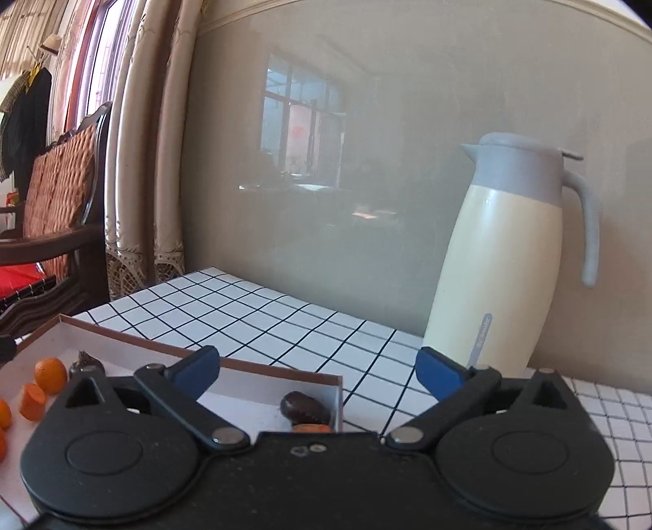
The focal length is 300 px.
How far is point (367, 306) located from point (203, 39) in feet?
2.259

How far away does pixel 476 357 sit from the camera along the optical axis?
0.263 m

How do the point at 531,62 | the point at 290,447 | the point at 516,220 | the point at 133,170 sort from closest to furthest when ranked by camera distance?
the point at 290,447 < the point at 516,220 < the point at 531,62 < the point at 133,170

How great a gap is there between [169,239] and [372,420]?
529 millimetres

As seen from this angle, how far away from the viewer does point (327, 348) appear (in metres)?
0.370

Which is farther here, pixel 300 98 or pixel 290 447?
pixel 300 98

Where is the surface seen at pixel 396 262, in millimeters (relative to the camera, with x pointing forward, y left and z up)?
(431, -112, 21)

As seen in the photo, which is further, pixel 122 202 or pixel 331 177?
pixel 122 202

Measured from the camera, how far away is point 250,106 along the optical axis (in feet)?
1.609

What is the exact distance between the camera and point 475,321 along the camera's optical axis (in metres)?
0.260

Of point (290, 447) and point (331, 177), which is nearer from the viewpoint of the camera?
point (290, 447)

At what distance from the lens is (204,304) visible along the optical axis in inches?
17.44

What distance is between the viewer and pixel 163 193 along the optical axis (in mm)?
541

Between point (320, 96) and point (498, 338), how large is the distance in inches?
16.57

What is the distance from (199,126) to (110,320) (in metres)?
0.437

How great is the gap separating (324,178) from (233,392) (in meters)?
0.337

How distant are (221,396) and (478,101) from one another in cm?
46.4

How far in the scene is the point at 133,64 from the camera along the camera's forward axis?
414mm

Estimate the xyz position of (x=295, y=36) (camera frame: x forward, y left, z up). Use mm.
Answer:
(411, 42, 425)

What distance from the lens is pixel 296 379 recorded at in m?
0.251

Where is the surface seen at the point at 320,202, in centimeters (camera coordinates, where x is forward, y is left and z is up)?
(47.1, -0.1, 11.7)

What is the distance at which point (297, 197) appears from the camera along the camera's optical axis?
489 millimetres

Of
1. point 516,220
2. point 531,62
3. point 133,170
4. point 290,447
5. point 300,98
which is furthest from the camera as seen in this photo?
point 133,170
